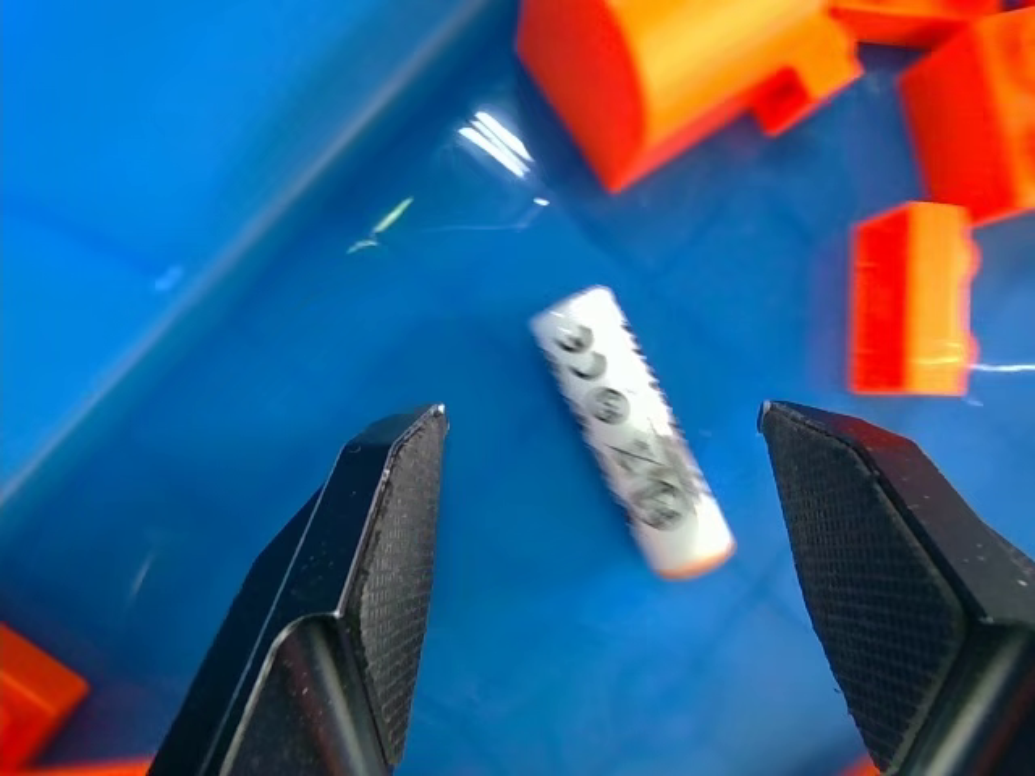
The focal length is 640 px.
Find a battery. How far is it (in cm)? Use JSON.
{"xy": [584, 335], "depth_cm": 11.3}
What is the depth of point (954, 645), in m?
0.057
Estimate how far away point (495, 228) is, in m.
0.117
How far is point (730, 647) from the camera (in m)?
0.127
